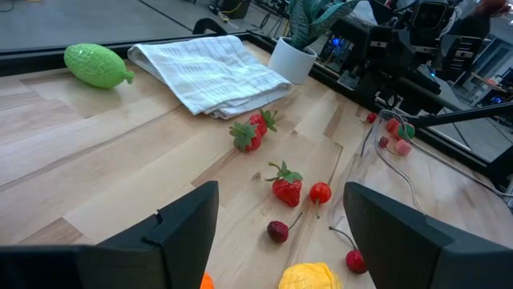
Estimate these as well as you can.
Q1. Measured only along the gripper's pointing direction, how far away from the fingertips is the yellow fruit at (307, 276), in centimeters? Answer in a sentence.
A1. The axial distance from the jaws to the yellow fruit at (307, 276) is 5.2 cm.

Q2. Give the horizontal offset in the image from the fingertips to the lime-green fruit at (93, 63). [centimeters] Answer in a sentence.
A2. Measured sideways from the fingers, the position of the lime-green fruit at (93, 63) is 19.6 cm to the left.

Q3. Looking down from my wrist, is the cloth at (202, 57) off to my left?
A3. yes

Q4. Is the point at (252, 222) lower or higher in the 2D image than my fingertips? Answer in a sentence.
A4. In the 2D image, the point at (252, 222) appears lower than the fingertips.

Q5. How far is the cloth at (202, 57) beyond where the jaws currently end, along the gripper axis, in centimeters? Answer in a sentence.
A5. Moving straight along its axis, the tool tip reaches the level of the cloth at (202, 57) after 38.2 cm.

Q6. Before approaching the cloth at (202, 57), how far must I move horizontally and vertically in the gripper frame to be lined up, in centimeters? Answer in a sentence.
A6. Move the gripper 10.9 cm to the left and 5.2 cm up.

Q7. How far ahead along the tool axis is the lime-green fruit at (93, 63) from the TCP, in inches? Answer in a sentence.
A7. Ignoring sideways offset, the lime-green fruit at (93, 63) is ahead of the fingertips along the approach axis by 8.2 in.

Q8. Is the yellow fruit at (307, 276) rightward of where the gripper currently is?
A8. yes

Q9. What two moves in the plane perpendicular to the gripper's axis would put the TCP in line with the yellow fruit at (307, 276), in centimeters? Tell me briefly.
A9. Shift 2.6 cm to the right and 9.9 cm down.

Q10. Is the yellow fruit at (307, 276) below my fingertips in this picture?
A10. Yes.

